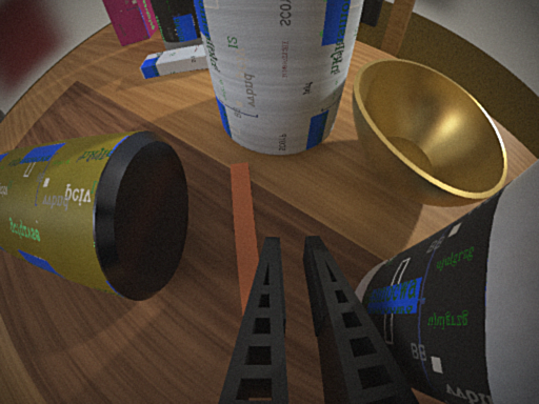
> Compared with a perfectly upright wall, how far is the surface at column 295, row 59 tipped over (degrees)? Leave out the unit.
0
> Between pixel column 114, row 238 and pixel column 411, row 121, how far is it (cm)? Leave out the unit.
17
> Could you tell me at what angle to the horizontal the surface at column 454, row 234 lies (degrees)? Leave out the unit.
90
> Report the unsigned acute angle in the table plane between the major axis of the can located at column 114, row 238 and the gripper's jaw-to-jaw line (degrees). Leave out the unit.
5
